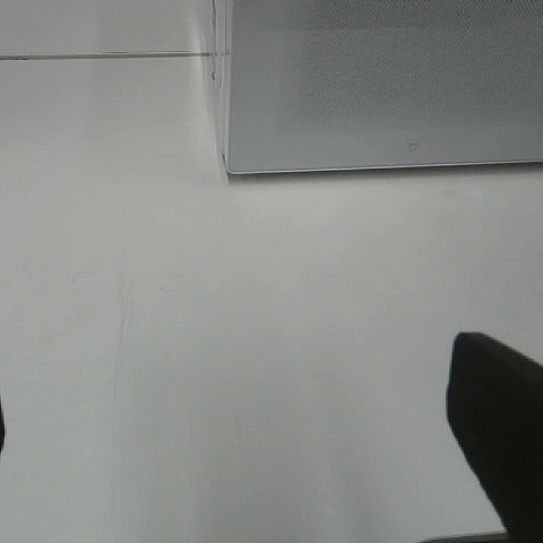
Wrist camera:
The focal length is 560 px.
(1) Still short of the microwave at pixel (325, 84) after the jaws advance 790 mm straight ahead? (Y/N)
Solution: N
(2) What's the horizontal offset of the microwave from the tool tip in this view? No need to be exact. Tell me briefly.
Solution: Maybe 89 mm right.
